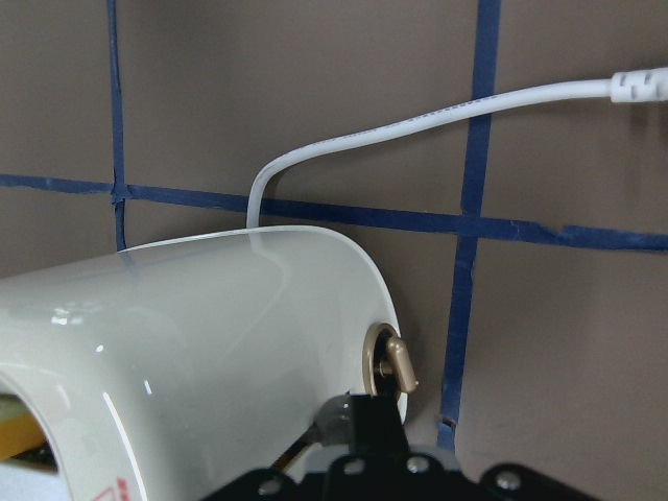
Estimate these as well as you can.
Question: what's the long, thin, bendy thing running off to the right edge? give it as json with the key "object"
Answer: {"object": "cable"}

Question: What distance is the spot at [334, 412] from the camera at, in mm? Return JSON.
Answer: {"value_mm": 171}

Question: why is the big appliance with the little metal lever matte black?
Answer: it isn't matte black, it's glossy and white.

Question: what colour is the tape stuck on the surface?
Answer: dark blue

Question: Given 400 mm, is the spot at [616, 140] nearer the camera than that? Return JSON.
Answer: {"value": true}

